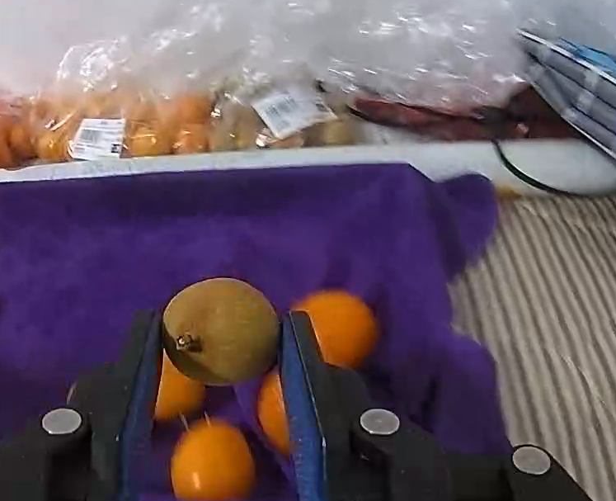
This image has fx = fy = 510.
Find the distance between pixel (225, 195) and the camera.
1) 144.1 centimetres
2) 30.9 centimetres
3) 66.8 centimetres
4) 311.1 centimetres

2) 30.9 centimetres

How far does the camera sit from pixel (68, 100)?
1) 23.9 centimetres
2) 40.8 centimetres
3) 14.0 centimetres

2) 40.8 centimetres

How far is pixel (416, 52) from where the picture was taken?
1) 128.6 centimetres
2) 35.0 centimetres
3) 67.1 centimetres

2) 35.0 centimetres

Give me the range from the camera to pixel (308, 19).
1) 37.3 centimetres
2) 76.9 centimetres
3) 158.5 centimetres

1) 37.3 centimetres

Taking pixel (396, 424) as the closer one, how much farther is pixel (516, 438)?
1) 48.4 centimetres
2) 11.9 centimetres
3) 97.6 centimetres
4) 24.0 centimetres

2) 11.9 centimetres

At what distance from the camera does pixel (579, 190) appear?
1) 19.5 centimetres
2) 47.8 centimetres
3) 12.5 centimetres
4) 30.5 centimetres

4) 30.5 centimetres

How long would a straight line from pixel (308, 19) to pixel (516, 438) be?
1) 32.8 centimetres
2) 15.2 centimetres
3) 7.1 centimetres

1) 32.8 centimetres

